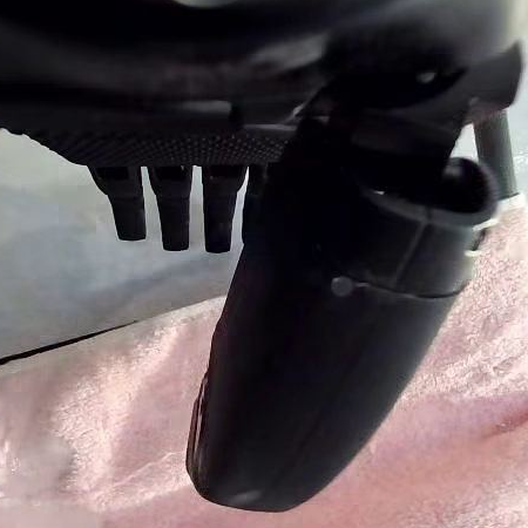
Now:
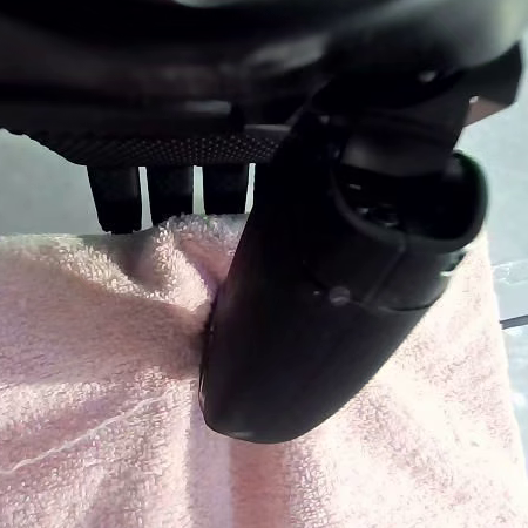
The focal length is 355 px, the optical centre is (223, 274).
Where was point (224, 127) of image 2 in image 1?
on the gripper
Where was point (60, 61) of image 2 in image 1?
on the gripper
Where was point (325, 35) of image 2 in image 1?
on the gripper
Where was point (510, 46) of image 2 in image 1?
on the gripper
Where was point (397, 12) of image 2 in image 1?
on the gripper
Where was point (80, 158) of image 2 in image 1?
on the gripper
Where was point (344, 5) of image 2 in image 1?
on the gripper
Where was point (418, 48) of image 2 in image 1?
on the gripper
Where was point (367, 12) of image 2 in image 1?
on the gripper
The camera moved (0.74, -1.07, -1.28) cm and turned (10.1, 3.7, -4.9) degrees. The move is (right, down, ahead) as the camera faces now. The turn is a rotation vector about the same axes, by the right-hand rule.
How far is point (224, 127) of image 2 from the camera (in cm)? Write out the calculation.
Same point in image 1: it moves with the camera, so can't triangulate
Depth by eye: about 5.9 cm
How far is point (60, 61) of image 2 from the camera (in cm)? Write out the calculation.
Same point in image 1: it moves with the camera, so can't triangulate
Depth by eye: about 4.5 cm
